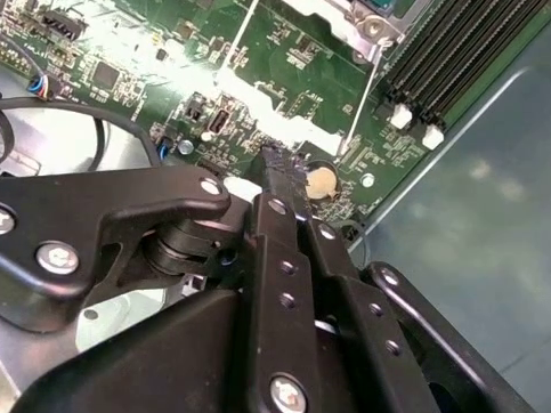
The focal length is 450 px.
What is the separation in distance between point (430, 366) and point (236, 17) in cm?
16.7

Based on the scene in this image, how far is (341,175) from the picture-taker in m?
0.253

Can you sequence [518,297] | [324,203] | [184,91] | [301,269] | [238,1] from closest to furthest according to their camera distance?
[301,269] < [518,297] < [238,1] < [184,91] < [324,203]

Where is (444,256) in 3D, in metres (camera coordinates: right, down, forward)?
(0.074, 0.022, 0.206)

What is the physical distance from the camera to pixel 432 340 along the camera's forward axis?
0.350 feet

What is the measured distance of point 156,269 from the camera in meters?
0.108

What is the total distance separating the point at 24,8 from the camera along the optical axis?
0.197m

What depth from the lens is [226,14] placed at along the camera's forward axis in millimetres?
204

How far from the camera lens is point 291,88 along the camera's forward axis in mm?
225

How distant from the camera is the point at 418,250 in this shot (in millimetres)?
222

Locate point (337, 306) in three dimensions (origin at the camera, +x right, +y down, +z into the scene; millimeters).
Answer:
(13, 22, 99)

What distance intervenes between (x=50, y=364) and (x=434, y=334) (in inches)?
3.24

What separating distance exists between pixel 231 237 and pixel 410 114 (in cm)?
13.8

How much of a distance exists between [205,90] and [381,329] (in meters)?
0.166

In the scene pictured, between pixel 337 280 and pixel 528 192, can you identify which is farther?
pixel 528 192

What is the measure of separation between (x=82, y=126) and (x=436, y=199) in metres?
0.190

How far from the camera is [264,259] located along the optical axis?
0.092 meters

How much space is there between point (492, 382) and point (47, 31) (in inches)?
8.67

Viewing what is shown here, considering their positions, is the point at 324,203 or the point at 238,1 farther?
the point at 324,203

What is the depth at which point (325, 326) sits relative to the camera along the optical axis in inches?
3.77

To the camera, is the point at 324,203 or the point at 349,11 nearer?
the point at 349,11

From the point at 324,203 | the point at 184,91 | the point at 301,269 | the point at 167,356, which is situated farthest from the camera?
the point at 324,203

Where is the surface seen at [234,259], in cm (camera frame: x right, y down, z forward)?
(-1.0, 1.3, 11.4)
